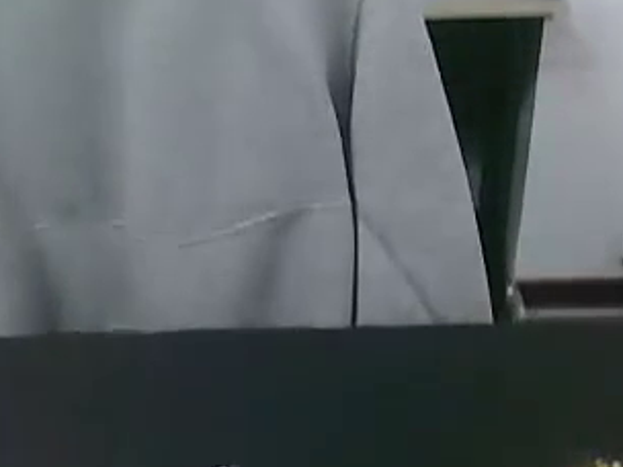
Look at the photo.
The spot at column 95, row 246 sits 77.5 cm from the camera.
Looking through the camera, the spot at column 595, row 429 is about 49.5 cm away.
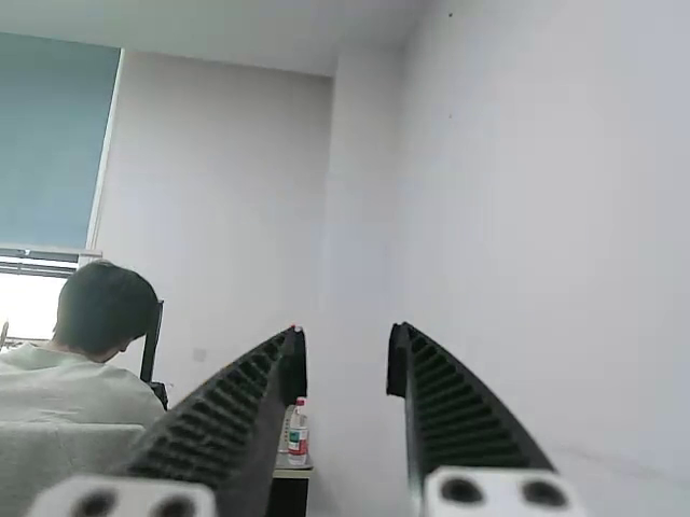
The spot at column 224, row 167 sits 236.7 cm from the camera.
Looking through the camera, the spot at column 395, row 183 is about 203.1 cm away.
